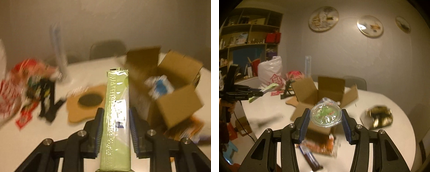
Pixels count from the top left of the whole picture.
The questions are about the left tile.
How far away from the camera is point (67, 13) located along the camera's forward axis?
976 mm

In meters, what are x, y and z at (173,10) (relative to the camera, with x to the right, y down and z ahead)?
(0.866, -0.973, 1.089)

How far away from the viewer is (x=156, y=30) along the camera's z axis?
47.61 inches

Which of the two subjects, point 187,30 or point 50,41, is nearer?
point 50,41

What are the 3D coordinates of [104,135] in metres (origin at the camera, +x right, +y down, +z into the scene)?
(-0.002, 0.048, 0.106)

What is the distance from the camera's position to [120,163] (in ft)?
0.280

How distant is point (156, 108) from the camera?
25.6 centimetres

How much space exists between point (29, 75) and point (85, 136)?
0.626 meters

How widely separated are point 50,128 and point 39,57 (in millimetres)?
1071

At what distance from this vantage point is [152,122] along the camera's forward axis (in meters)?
0.282

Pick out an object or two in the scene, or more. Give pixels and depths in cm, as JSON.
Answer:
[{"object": "green snack packet", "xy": [117, 123], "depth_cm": 11.4}]

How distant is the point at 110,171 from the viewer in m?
0.078

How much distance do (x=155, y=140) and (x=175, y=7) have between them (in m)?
1.686

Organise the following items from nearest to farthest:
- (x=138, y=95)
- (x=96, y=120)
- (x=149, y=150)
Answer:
(x=149, y=150) < (x=96, y=120) < (x=138, y=95)

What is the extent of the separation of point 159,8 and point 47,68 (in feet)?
4.454

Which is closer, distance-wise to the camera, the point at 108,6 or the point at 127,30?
the point at 108,6

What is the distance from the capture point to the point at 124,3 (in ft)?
3.310

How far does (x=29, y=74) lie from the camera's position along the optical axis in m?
0.549
